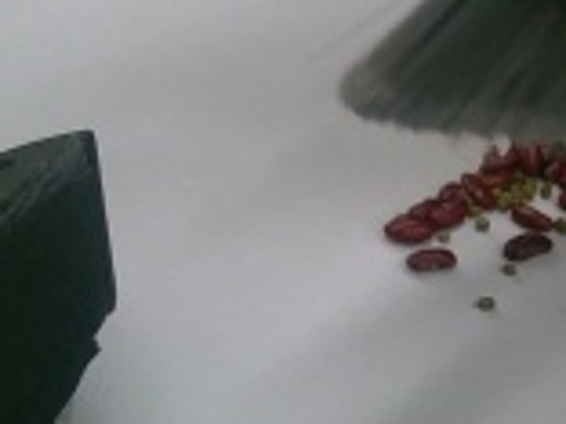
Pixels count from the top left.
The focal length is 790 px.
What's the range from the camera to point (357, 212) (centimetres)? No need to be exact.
Point (357, 212) lies at roughly 26 centimetres from the camera.
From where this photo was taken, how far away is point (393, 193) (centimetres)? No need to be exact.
The camera sees point (393, 193) at a depth of 27 centimetres.
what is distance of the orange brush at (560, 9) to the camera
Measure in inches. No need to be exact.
The camera sees the orange brush at (560, 9) at a depth of 7 inches.
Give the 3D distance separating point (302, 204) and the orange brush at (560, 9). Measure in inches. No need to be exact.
Point (302, 204) and the orange brush at (560, 9) sit about 5 inches from each other.
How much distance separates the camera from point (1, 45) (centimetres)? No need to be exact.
Along the camera's viewing axis, point (1, 45) is 33 centimetres out.
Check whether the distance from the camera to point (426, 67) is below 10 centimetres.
no
